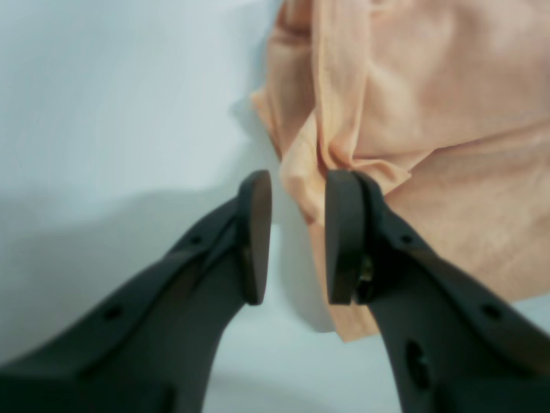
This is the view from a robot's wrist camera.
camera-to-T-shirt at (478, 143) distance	13.6 centimetres
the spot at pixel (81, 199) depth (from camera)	22.6 centimetres
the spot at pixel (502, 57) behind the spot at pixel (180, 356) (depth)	5.2 centimetres
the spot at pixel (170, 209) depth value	20.2 centimetres
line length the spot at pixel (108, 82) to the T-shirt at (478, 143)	20.8 centimetres
